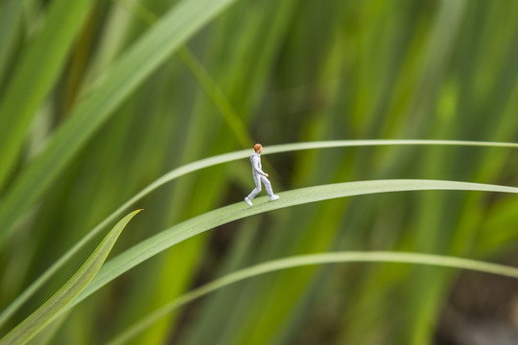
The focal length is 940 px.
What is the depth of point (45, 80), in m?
0.393
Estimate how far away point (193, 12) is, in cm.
37.5
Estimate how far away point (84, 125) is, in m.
0.371
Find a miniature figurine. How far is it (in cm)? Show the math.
Location: (259, 176)
Endpoints: (255, 144), (270, 200)
Span in the image = sqrt((270 - 255)^2 + (200 - 144)^2) = 58 px
Physical span: about 1.9 cm
Distance from the camera = focal length * physical span / span in the image = 940 * 1.9 / 58 = 30.8 cm
